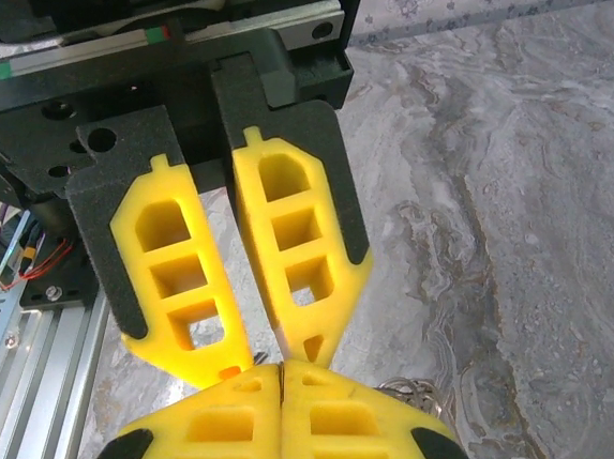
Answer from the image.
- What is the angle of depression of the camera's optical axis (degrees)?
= 51
